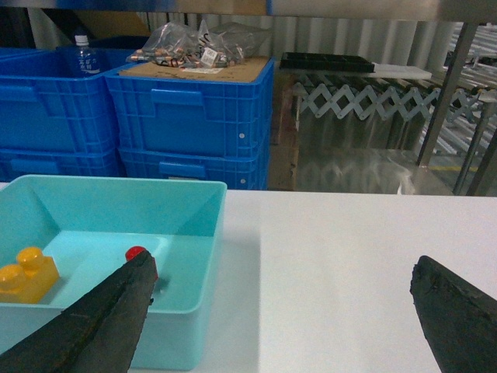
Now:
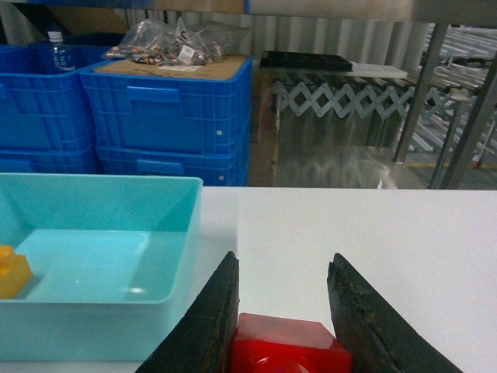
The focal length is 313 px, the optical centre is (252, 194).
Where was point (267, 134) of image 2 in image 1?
[287, 137]
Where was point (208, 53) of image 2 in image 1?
[230, 55]
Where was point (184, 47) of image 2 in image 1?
[206, 49]
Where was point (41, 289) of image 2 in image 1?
[66, 292]
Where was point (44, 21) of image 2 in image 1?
[70, 25]
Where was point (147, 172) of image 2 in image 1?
[168, 175]
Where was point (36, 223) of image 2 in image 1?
[62, 224]
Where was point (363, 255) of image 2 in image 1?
[390, 264]
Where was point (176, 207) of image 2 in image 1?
[199, 212]
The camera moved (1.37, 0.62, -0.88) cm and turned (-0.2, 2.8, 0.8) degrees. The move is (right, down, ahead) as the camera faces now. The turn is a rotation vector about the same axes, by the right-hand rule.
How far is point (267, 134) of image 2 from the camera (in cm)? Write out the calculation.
In image 1: (287, 137)
Lens distortion: small
With the camera's turn undone = (287, 137) rotated by (0.2, -2.8, -0.8) degrees = (271, 136)
Shift in x = 271 - 267 = 4 px, too small to triangulate
Estimated depth ≈ 116.3 cm
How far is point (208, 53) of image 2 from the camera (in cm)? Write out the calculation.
In image 1: (230, 55)
Lens distortion: small
With the camera's turn undone = (230, 55) rotated by (0.2, -2.8, -0.8) degrees = (213, 53)
Shift in x = 213 - 208 = 5 px, too small to triangulate
Estimated depth ≈ 82.7 cm
